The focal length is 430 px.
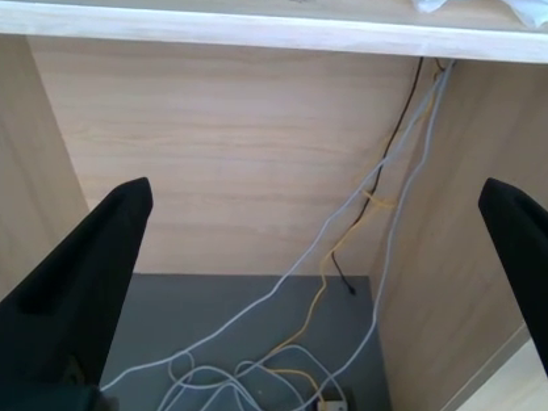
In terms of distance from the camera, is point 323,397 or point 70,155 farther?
point 323,397

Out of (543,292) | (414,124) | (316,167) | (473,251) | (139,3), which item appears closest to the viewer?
(543,292)

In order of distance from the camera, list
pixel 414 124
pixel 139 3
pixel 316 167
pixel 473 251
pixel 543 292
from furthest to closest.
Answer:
pixel 316 167
pixel 414 124
pixel 473 251
pixel 139 3
pixel 543 292

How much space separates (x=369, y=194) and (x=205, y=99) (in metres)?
0.435

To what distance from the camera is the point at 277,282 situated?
121.0cm

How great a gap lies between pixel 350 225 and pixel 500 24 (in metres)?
0.852

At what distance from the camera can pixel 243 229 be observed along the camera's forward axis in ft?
3.619

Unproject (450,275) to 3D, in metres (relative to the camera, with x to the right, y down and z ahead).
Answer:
(0.310, 0.124, 0.748)

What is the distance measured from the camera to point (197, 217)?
1071 millimetres

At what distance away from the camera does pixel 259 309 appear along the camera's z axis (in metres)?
1.158

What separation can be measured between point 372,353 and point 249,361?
31.8 cm

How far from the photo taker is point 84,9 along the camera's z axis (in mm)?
251

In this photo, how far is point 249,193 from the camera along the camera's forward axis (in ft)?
3.336

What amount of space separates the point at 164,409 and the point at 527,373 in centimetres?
77.1

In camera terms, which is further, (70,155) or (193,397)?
(193,397)

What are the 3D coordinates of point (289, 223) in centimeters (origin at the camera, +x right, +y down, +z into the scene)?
(4.0, 5.1, 109.2)

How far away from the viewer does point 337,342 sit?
1113mm

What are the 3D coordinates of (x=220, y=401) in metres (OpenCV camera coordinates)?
(-0.127, 0.466, 1.019)

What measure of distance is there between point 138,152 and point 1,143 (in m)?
0.268

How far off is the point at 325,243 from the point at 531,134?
659 mm

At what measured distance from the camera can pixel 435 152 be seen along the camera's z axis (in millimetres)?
808

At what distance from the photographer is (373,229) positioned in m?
1.097

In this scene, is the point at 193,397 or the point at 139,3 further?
the point at 193,397
